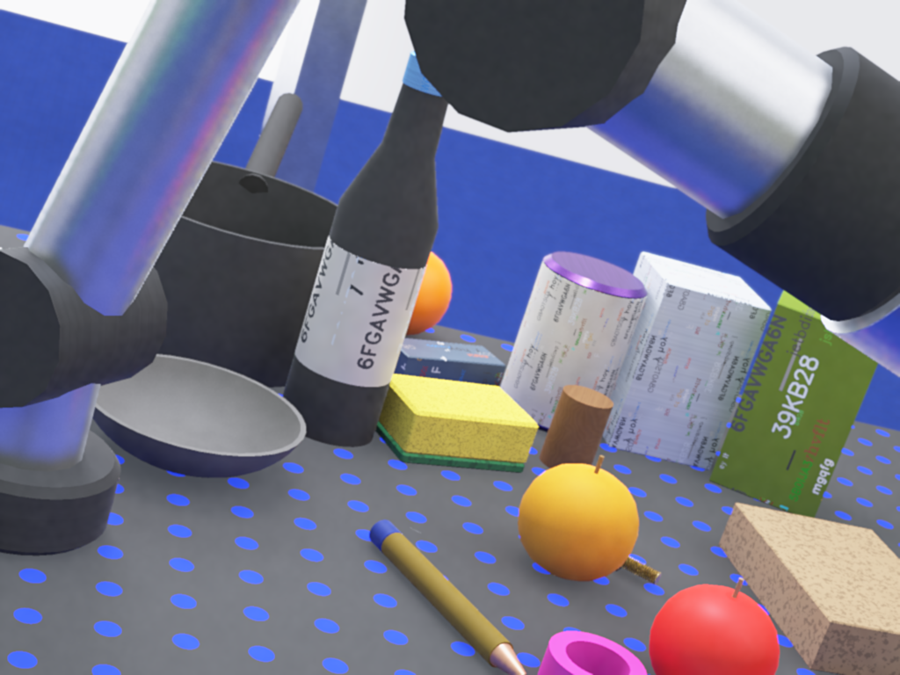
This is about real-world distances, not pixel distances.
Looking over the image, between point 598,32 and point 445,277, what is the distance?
741 mm

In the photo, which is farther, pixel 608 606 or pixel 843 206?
pixel 608 606

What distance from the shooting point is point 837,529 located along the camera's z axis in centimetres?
95.4

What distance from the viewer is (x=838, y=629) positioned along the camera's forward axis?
2.703 ft

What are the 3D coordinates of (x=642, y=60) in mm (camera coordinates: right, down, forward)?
(50, -72, 402)

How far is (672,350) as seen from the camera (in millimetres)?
1043

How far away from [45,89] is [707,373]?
3.551 m

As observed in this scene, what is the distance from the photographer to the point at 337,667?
68.8cm

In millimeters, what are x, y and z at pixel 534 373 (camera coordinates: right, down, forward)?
(57, 24, 1043)

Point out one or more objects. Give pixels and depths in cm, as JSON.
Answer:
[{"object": "box", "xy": [449, 362], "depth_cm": 107.0}, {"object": "cylinder", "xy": [576, 427], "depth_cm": 98.0}]

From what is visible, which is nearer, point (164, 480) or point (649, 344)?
point (164, 480)

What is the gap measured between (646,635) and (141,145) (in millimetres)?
370

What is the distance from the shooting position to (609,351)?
103.6 centimetres

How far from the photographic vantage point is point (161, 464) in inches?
31.39

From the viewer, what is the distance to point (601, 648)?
0.742 metres

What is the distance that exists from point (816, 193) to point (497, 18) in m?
0.099

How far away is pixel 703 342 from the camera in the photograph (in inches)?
41.10
